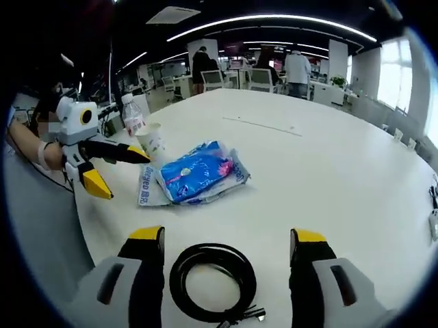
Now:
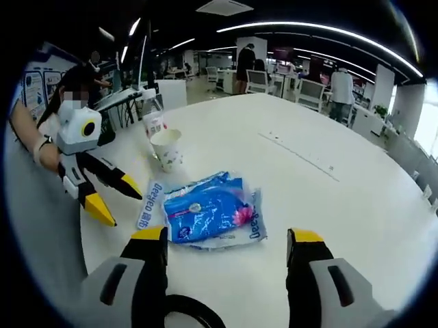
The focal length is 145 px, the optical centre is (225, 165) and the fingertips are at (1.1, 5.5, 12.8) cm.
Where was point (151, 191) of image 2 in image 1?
[145, 173]
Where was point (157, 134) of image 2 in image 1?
[139, 130]
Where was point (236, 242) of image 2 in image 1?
[226, 187]
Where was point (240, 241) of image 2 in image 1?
[229, 185]
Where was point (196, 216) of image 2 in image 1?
[188, 176]
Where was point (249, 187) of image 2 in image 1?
[225, 147]
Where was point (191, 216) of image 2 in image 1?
[185, 178]
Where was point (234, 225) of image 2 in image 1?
[221, 177]
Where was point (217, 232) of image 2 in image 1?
[209, 185]
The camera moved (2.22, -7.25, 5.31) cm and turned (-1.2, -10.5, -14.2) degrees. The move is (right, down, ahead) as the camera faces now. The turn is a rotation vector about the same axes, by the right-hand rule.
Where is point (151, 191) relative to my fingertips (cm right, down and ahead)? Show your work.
Same point in image 1: (145, 173)
Lens distortion: too large to triangulate
Estimated depth ≈ 23.9 cm
Right of the camera ≈ -13.6 cm
Down from the camera ≈ 4.8 cm
From the fingertips = (right, down, depth) - fingertips = (-13.6, 4.8, 23.9) - (1.1, 5.5, 12.8) = (-14.7, -0.7, 11.1) cm
If I closed now, would that point be between the fingertips? no
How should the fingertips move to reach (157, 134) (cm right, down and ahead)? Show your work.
Same point in image 1: (139, 130)
Lens distortion: too large to triangulate
Estimated depth ≈ 29.2 cm
Right of the camera ≈ -15.3 cm
Down from the camera ≈ -7.0 cm
From the fingertips = (right, down, depth) - fingertips = (-15.3, -7.0, 29.2) - (1.1, 5.5, 12.8) = (-16.4, -12.5, 16.4) cm
If I closed now, would that point be between the fingertips? no
